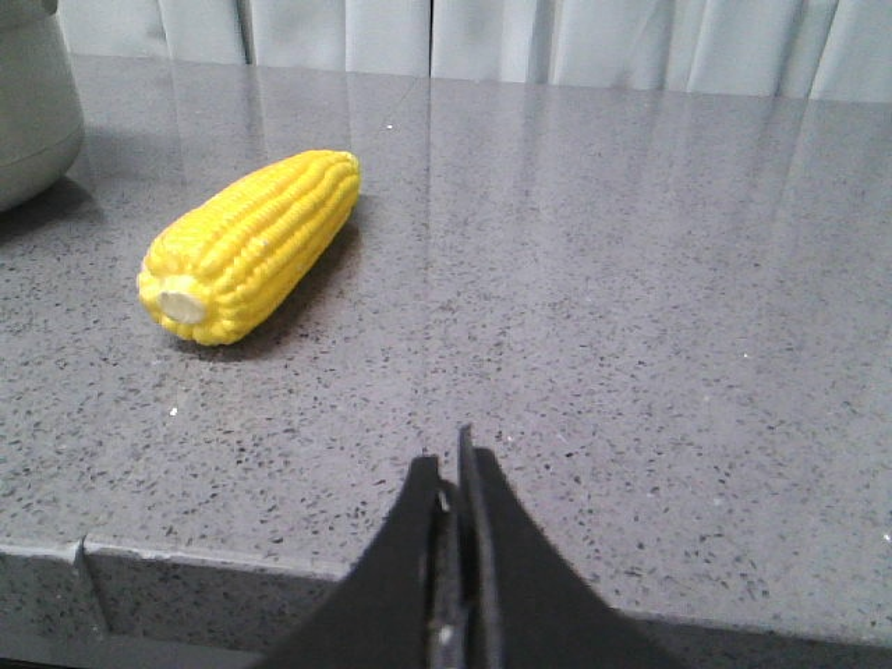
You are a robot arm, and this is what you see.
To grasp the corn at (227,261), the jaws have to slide left.
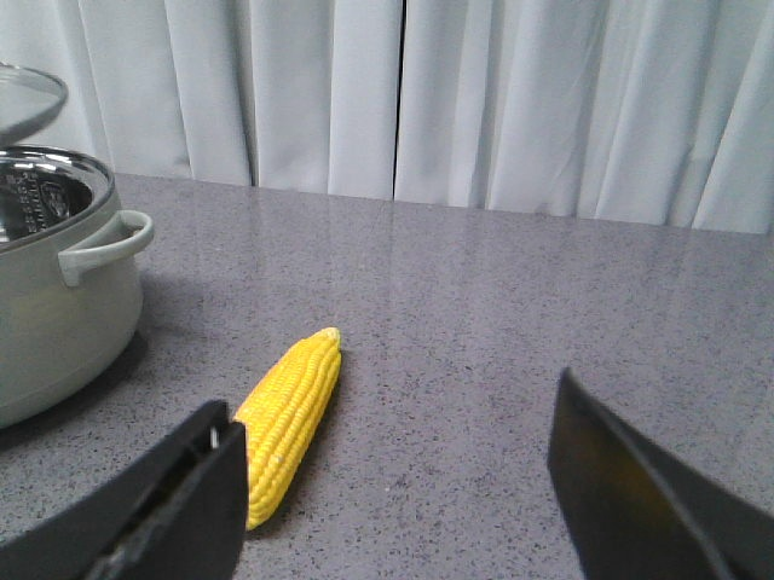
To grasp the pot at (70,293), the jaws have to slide left.
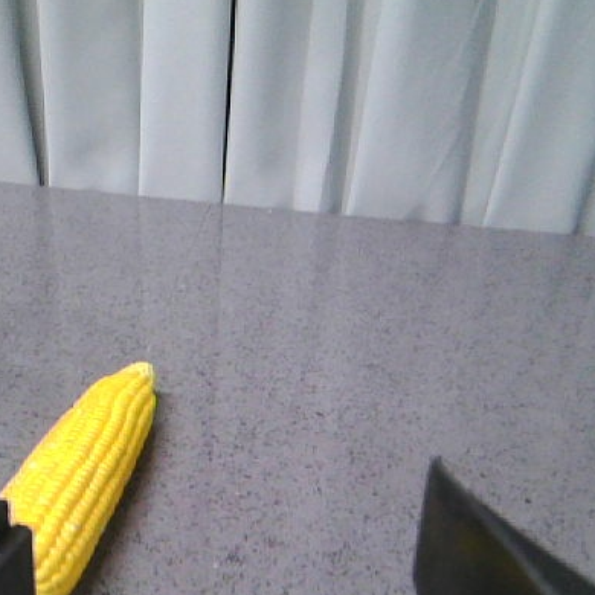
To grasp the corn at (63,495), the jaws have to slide left.
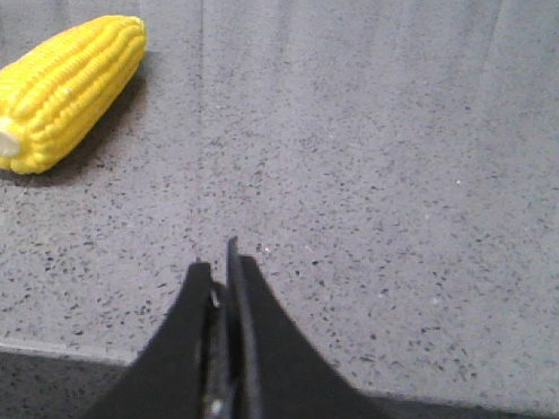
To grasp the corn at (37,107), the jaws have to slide left.
